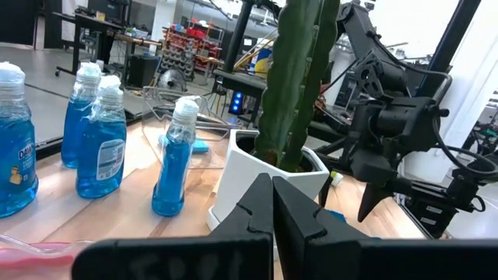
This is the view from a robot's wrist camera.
Q1. Forward gap along the tool axis between gripper tips and the blue bottle located at (101, 155)?
A. 3.9 inches
B. 8.6 inches
A1. B

Q2. sideways move needed to align with the blue bottle located at (101, 155)?
A. left 8.5 inches
B. right 8.5 inches
A2. A

Q3. Checking alignment with the white cap located at (185, 111): does the arm go left or right?
A. right
B. left
A3. B

Q4. If the gripper moves 20 inches in the direction it points, is it still short of the white cap located at (185, 111), or not?
A. Yes
B. No
A4. B

